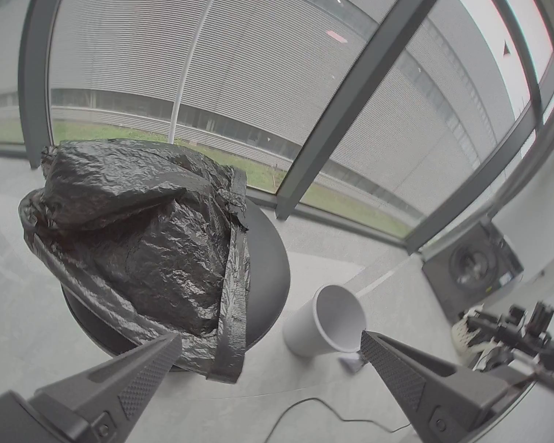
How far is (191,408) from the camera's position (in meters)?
0.35

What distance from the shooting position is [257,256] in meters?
0.27

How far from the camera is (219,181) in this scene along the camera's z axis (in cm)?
29.3

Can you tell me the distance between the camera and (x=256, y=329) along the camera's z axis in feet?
0.65

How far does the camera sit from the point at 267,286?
0.24m

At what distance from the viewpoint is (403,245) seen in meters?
1.64

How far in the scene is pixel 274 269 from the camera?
0.27 metres
